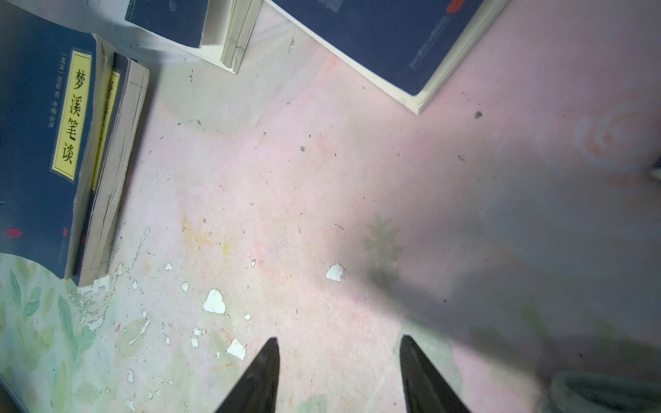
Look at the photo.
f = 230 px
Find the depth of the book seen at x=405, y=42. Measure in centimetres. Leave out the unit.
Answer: 11.1
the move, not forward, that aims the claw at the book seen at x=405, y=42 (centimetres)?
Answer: 3.5 to the right, then 10.5 up
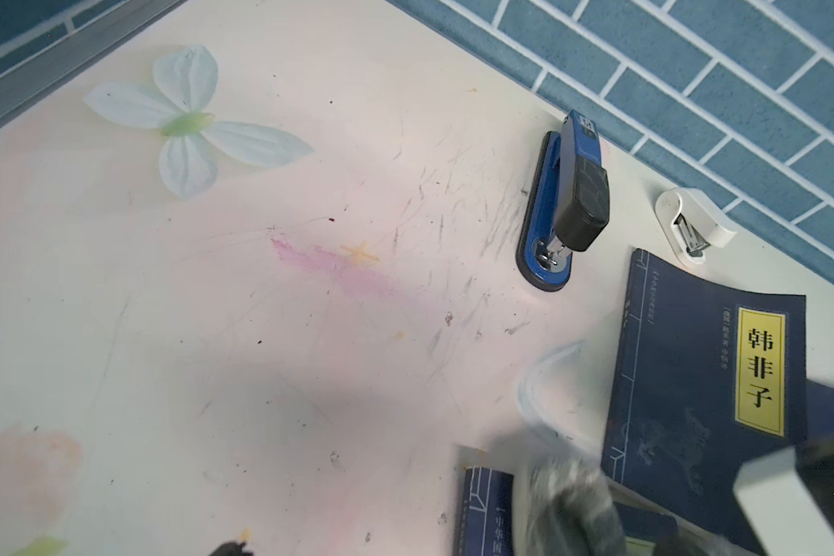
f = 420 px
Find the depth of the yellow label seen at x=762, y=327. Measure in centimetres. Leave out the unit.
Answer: 31.2
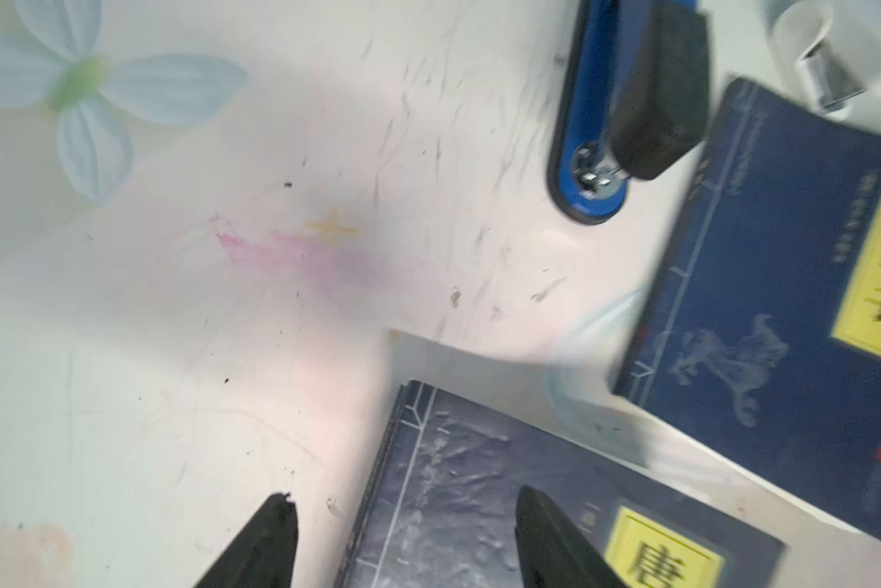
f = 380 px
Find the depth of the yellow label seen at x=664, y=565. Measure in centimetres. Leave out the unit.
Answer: 13.2
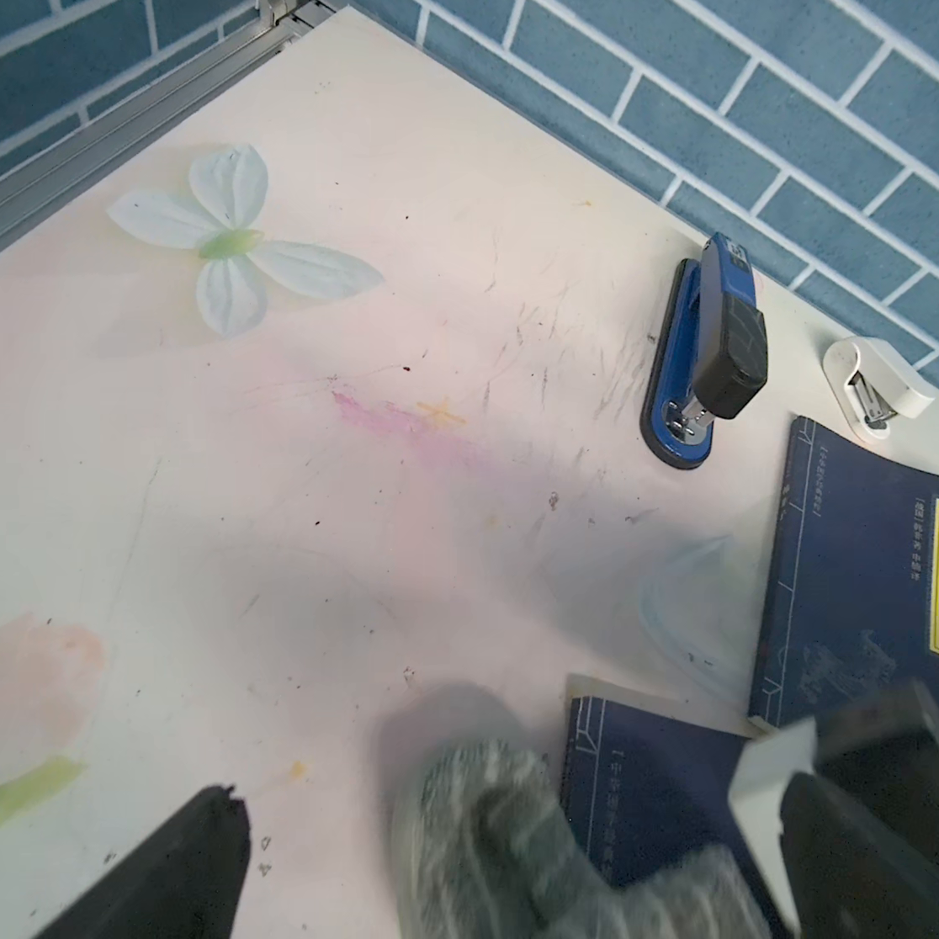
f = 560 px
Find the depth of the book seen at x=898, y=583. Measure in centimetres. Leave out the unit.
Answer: 29.7
